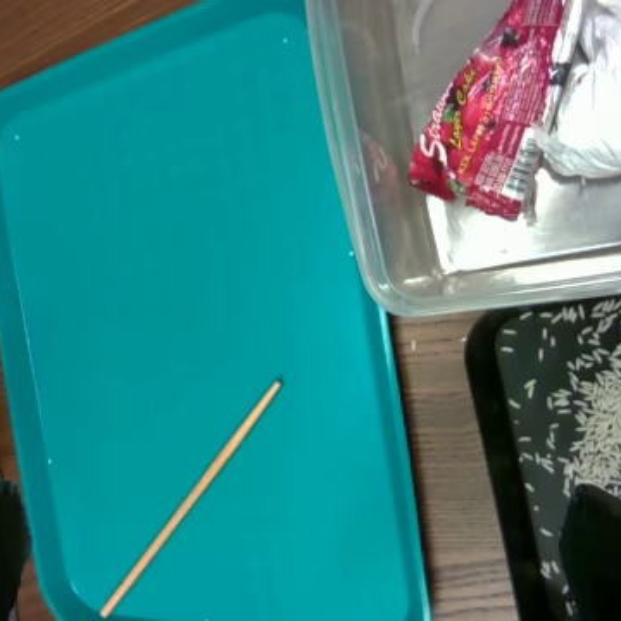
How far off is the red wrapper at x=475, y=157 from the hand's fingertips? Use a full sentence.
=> The red wrapper at x=475, y=157 is located 225 mm from the end effector's fingertips.
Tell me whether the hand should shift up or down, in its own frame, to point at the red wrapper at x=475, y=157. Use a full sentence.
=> To aim directly at the red wrapper at x=475, y=157, the end effector must shift, in its own frame, up.
